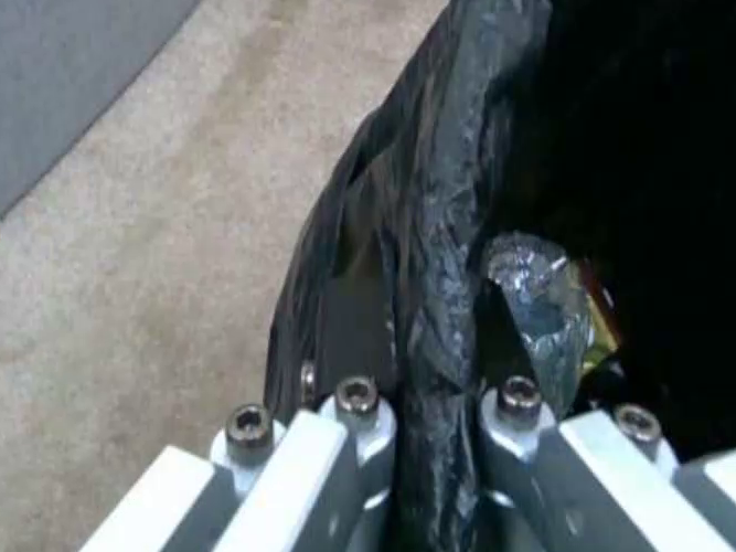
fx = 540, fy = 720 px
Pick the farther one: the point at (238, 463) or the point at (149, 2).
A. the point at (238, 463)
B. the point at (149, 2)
B
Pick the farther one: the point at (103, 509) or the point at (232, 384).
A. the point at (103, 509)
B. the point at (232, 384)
B
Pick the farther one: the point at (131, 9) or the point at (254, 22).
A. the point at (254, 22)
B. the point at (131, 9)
A
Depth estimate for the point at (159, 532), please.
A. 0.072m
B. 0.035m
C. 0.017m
A
